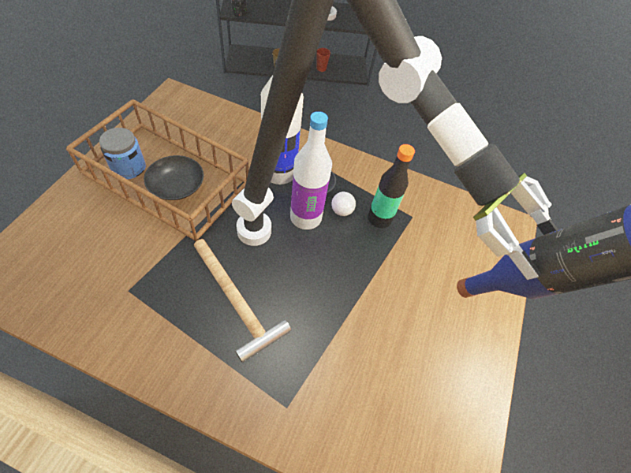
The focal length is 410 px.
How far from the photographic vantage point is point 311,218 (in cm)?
91.9

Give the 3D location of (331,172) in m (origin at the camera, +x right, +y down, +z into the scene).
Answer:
(0.040, -0.160, 1.016)

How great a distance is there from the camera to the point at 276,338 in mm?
786

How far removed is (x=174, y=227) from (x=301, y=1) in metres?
0.608

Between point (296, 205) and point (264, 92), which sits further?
point (296, 205)

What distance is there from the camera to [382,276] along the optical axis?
906 mm

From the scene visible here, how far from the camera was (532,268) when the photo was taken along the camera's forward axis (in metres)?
0.492

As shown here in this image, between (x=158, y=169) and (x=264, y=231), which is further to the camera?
(x=158, y=169)

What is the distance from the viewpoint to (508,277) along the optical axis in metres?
0.535

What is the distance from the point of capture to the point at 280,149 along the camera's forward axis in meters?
0.661

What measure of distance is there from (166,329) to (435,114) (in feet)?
2.044

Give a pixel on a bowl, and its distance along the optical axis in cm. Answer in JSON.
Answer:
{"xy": [173, 177], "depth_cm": 99.3}

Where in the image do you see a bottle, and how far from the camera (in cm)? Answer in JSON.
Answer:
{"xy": [391, 189], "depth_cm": 85.9}

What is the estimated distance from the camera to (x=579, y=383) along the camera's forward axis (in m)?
1.512

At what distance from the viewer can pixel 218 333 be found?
2.624 ft

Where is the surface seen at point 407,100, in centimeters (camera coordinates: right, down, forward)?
(11.7, -17.4, 52.0)

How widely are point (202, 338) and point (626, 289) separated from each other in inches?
72.38

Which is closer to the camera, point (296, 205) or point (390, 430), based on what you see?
point (390, 430)

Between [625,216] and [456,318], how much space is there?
49.0 centimetres

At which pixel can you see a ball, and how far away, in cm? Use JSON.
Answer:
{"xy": [343, 203], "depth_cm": 94.1}
